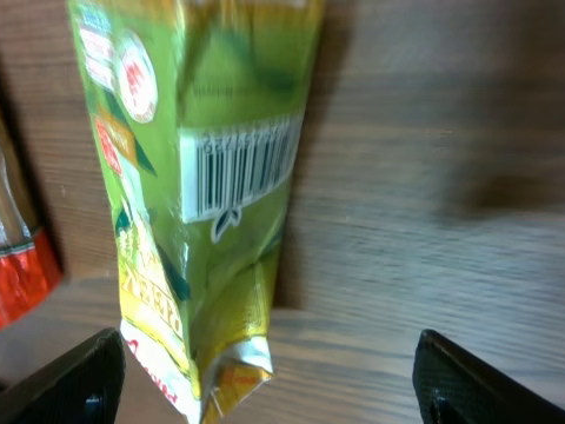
<question>How far above or below the gripper's pointing line does the green packet sit in the in-hand camera?
[A] down by 6.6 centimeters [B] up by 6.6 centimeters</question>
<answer>B</answer>
